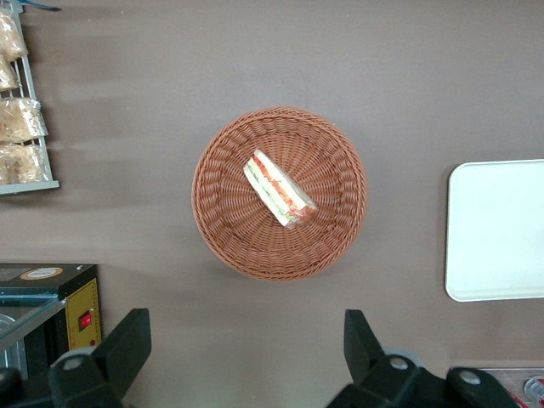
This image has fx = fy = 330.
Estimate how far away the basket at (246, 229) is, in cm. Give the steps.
Actual span ≈ 29.2 cm
Edges: (217, 256), (341, 132)
Span in the image = √((341 - 217)² + (256 - 132)²) = 175 px
Distance = focal length × actual span / span in the image = 330 × 29.2 / 175 = 55.1 cm
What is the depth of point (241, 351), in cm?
65.4
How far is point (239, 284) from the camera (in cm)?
63.4
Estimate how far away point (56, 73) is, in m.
0.575
